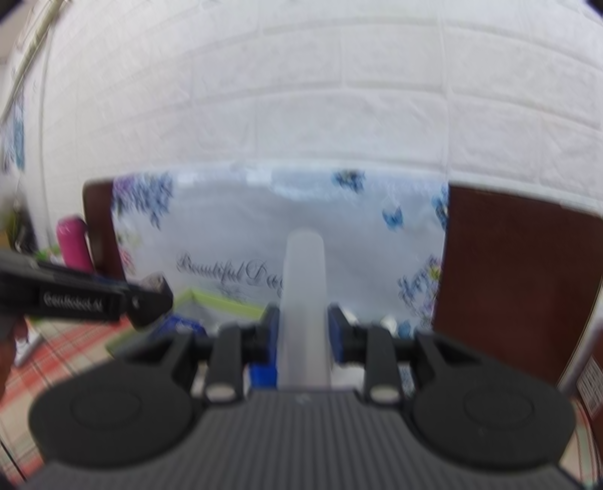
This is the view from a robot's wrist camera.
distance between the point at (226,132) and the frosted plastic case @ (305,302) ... 25.2 centimetres
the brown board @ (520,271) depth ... 20.9 centimetres
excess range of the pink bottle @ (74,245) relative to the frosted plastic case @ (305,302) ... 27.7 centimetres
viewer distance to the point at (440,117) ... 22.2 centimetres
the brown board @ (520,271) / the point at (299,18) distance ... 35.0 centimetres
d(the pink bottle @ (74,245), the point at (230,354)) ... 54.9 centimetres
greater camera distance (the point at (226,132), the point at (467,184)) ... The point at (226,132)
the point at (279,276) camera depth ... 30.7 centimetres
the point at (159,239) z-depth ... 36.5 centimetres
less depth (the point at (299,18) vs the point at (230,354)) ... The point at (230,354)
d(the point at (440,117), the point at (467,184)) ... 6.9 centimetres
